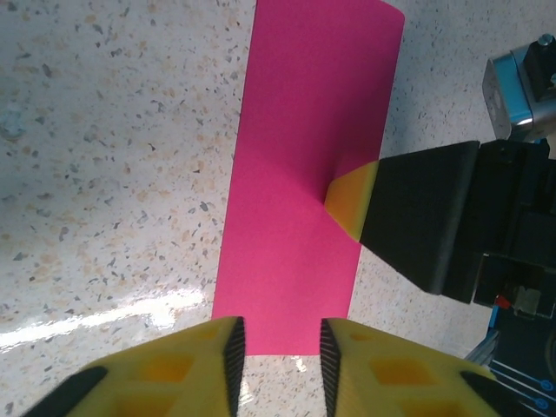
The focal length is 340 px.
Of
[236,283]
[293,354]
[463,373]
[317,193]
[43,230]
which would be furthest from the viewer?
[293,354]

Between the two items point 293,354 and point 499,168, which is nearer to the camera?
point 499,168

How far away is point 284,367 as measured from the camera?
21.4cm

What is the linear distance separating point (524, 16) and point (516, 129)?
315mm

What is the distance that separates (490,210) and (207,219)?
115 millimetres

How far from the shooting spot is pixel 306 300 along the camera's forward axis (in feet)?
0.702

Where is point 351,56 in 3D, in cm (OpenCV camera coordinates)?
(4.1, -8.6, 19.0)

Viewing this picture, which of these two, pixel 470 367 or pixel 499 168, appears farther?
pixel 499 168

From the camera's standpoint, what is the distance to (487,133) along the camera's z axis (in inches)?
14.77

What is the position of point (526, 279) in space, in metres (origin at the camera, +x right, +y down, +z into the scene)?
(0.102, 0.029, 0.138)

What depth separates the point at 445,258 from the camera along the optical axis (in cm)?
12.7

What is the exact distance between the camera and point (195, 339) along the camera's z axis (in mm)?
74

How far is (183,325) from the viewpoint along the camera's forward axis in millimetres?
155

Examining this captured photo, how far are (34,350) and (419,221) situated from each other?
147 millimetres

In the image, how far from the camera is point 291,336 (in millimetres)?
212

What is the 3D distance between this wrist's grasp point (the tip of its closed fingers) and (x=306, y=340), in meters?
0.142

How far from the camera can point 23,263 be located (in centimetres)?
10.8

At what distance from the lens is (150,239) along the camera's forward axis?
136mm

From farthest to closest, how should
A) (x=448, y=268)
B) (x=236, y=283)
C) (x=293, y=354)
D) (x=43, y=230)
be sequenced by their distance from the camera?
(x=293, y=354) > (x=236, y=283) > (x=448, y=268) > (x=43, y=230)

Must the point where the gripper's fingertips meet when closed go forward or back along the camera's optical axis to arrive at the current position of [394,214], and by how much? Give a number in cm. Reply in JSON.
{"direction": "forward", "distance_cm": 4.4}

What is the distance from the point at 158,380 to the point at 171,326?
8.7 centimetres

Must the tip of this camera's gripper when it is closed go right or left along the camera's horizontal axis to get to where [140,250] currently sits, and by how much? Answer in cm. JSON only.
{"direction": "left", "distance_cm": 5.6}

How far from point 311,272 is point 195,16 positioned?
0.488 feet

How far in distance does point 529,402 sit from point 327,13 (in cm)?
75.3

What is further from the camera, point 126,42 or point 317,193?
point 317,193

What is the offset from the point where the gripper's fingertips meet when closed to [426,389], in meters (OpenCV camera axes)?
(0.024, -0.004, -0.036)

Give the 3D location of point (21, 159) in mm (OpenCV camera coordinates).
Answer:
(-79, -15, 102)
